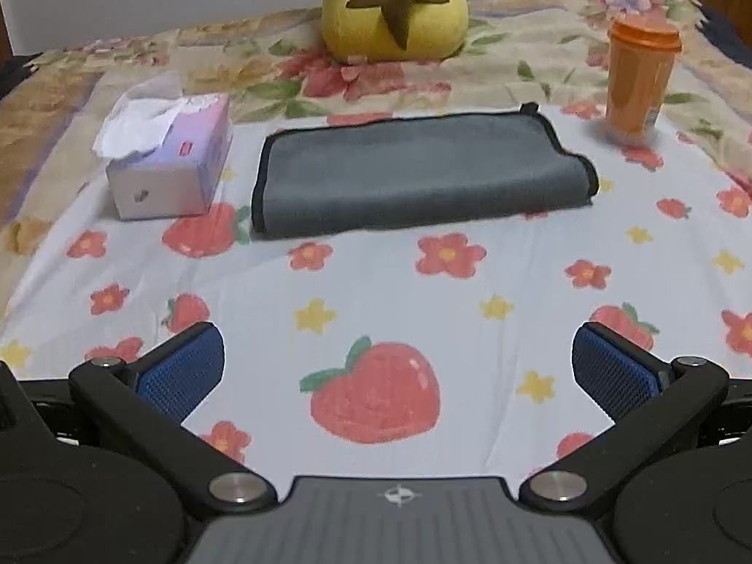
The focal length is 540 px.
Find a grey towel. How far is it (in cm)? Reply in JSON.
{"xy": [419, 175], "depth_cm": 49.0}
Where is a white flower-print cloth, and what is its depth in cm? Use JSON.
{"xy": [397, 310], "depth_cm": 37.3}
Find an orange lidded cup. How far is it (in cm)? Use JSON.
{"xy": [642, 80], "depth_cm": 52.6}
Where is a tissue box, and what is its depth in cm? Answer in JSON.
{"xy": [171, 160], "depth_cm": 44.1}
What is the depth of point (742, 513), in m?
0.05
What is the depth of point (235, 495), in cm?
5.7
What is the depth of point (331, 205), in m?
0.44
